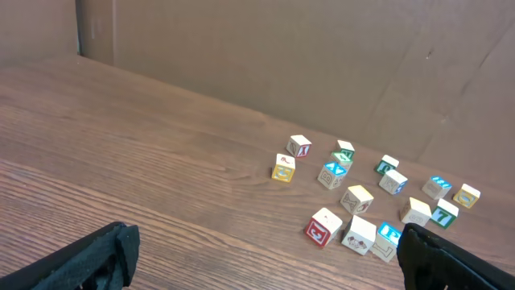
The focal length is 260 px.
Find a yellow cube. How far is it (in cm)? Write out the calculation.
Position in the image: (465, 197)
Edge pixels: (462, 205), (471, 187)
Size in pixels = √((471 − 462)² + (205 − 187)²) = 20 px
Actual size ≈ 3.8 cm
Depth = focal length × actual size / size in pixels = 260 × 3.8 / 20 = 49.4 cm
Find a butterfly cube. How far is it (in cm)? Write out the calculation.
Position in the image: (324, 225)
Edge pixels: (312, 240), (333, 214)
Size in pixels = √((333 − 312)² + (240 − 214)²) = 33 px
Actual size ≈ 4.1 cm
Depth = focal length × actual size / size in pixels = 260 × 4.1 / 33 = 32.3 cm
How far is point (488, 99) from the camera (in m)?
0.536
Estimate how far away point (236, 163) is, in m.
0.422
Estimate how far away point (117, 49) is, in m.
0.646
